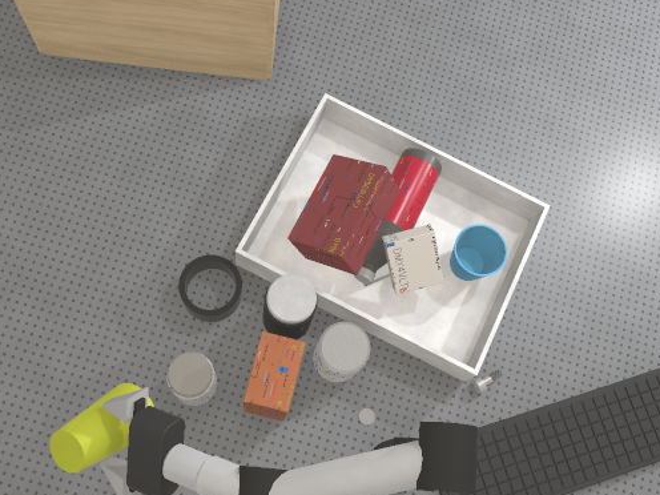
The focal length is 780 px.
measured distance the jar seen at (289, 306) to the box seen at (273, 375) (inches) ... 4.0
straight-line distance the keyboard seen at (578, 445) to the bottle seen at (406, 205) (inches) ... 17.6
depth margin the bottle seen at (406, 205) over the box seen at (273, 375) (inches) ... 6.2
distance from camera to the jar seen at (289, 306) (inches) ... 42.2
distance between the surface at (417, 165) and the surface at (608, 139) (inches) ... 15.4
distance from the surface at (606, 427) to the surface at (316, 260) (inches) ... 20.2
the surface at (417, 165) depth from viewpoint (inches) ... 47.4
